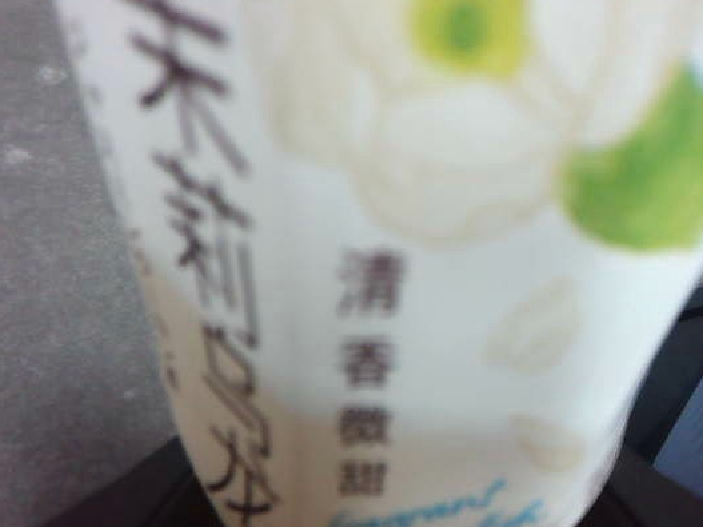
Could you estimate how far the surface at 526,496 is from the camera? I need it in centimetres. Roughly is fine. Looks like 7 cm.
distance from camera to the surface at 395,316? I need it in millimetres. It's about 54 mm away.
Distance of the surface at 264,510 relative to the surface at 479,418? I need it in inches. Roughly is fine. 1 in or so.
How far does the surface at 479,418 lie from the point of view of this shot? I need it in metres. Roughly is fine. Roughly 0.06 m from the viewpoint.
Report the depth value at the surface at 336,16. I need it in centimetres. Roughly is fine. Roughly 4 cm from the viewpoint.
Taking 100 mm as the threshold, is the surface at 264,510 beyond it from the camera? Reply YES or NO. NO
